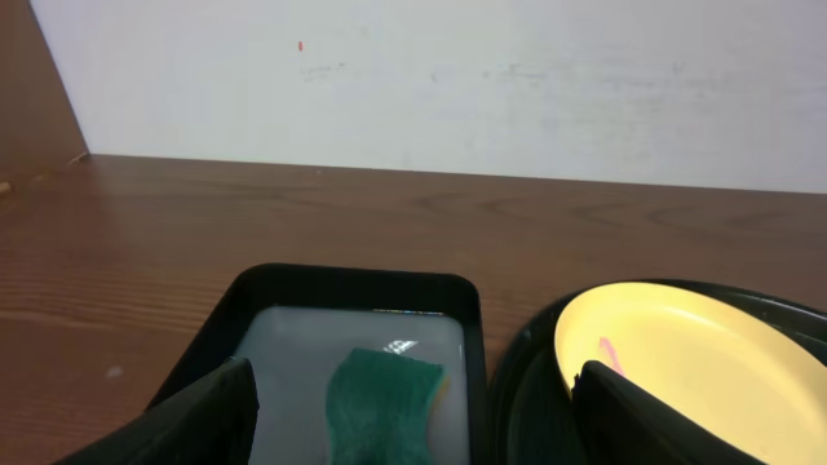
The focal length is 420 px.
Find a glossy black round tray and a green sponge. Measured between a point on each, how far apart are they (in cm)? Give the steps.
Glossy black round tray: at (535, 434), depth ~ 25.9 cm
Green sponge: at (385, 385), depth ~ 25.4 cm
Offset across the image ~ 9.8 cm
Depth offset = 25.9 - 25.4 = 0.5 cm
Straight-line distance = sqrt(offset across the image**2 + depth offset**2) = sqrt(9.8**2 + 0.5**2) = 9.8 cm
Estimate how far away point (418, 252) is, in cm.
43.0
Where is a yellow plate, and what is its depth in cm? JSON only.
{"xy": [707, 359], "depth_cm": 30.9}
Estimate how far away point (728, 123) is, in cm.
53.7
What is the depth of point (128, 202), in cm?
50.8
